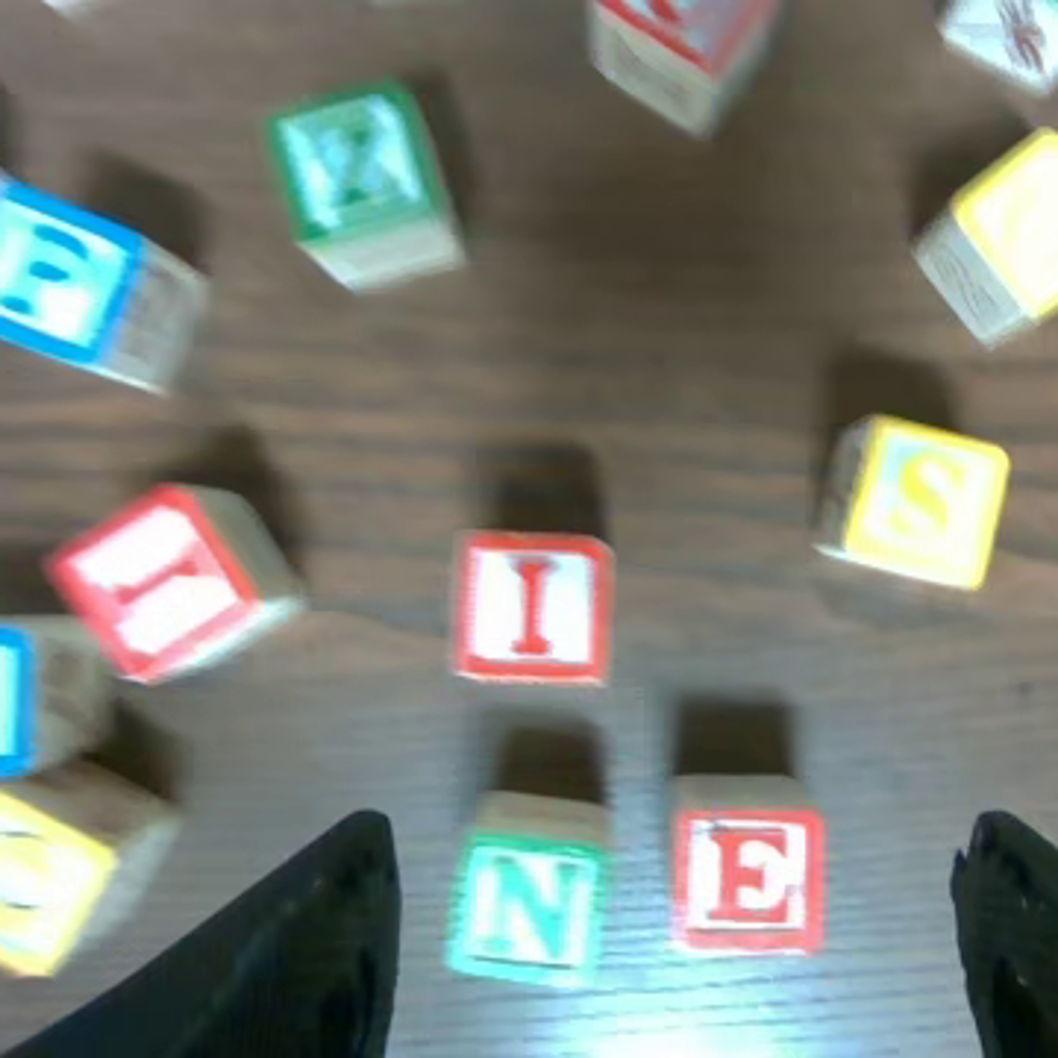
Width of the green cube seen at (354, 148) greater than 68 millimetres? No.
Distance of the yellow cube seen at (915, 483) relative to the green cube seen at (354, 148)? No need to be exact. Don't use digits. One hundred thirty-five millimetres.
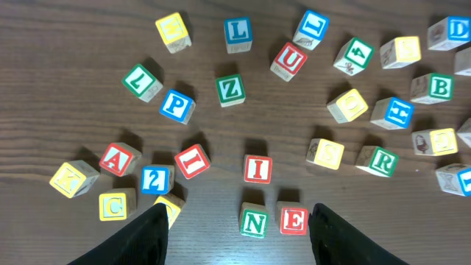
Width of the yellow cube seen at (326, 150) greater than 67 millimetres? No.
Distance of the yellow cube seen at (326, 150) relative to the green cube seen at (229, 85)? No need to be exact. Don't use digits. One hundred thirty-five millimetres.
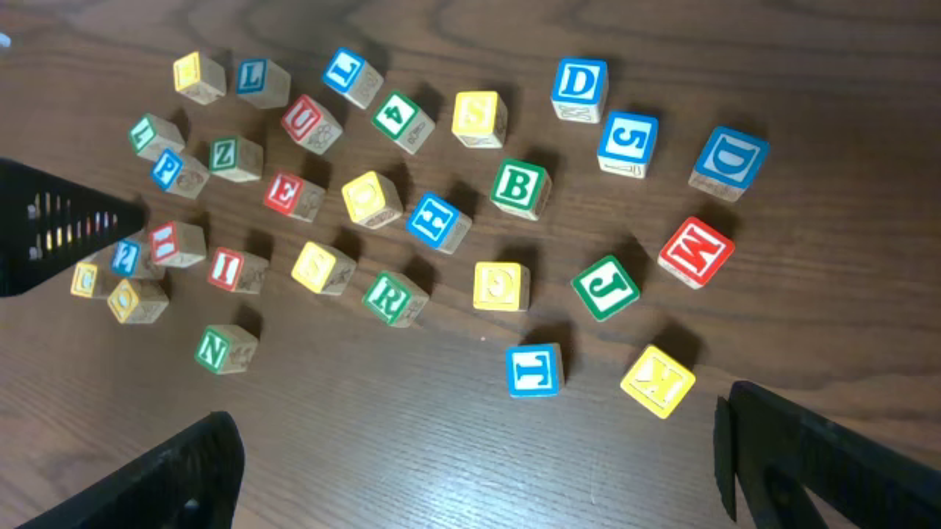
Distance of the green cube seen at (606, 288) relative to the yellow cube seen at (657, 381)? No need to be exact. Don't use digits. Fifty-nine millimetres.
